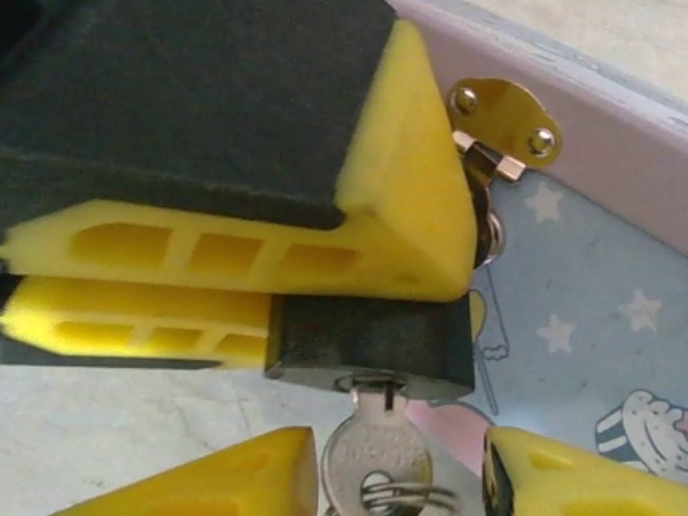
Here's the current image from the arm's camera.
> In this wrist photo, which way must the pale blue cartoon-printed tin seen at x=655, y=317 be shifted sideways to sit at the horizontal centre?
Left
> Going by the photo, to move the gold hasp seen at x=503, y=132 to where the padlock seen at x=372, y=343 is, would you go right or left?
Left
> Would the fingertips overshoot the gold hasp seen at x=503, y=132 if the gripper advanced 3 cm?
No
> Relative to the photo, should the gold hasp seen at x=503, y=132 be pushed down or up so it arrives at the padlock seen at x=372, y=343?
Down
